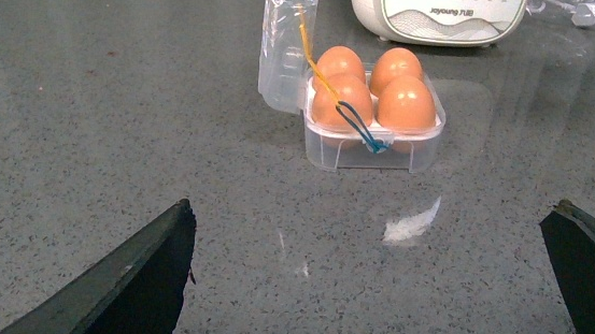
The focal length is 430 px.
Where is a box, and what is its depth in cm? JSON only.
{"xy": [284, 84], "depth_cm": 27.7}
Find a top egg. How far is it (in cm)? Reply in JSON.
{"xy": [397, 62], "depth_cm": 33.0}
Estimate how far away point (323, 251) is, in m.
0.245
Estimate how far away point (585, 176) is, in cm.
31.7
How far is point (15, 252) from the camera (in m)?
0.235
